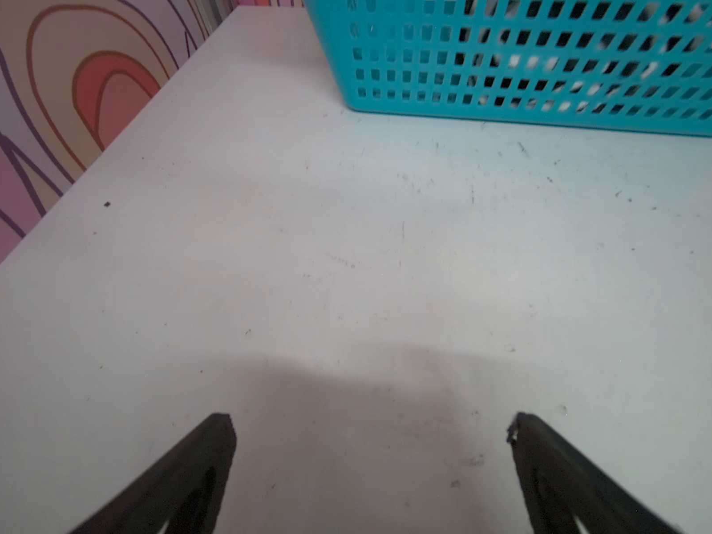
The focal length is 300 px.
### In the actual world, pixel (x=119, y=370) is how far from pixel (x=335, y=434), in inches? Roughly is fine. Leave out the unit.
4

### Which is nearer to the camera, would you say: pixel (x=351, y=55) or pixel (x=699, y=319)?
pixel (x=699, y=319)

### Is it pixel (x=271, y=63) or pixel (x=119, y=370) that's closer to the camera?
pixel (x=119, y=370)

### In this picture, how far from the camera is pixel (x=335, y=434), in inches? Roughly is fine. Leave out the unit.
5

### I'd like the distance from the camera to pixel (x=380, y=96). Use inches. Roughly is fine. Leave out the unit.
8

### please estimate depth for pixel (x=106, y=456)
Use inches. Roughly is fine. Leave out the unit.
5

